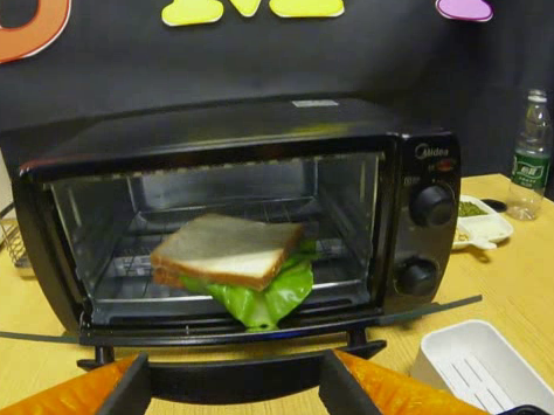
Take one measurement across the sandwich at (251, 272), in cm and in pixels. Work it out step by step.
Real size: about 13.1 cm
Endpoints: (150, 261), (312, 280)
Size in pixels = sqrt((312 - 150)^2 + (280 - 261)^2) = 163 px
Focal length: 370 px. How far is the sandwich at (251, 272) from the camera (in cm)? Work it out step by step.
Distance from the camera = focal length * real size / size in pixels = 370 * 13.1 / 163 = 29.7 cm
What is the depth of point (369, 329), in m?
0.296
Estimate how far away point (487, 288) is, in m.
0.313
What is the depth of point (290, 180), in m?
0.445
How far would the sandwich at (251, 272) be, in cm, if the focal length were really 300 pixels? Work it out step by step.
Distance from the camera = focal length * real size / size in pixels = 300 * 13.1 / 163 = 24.1 cm
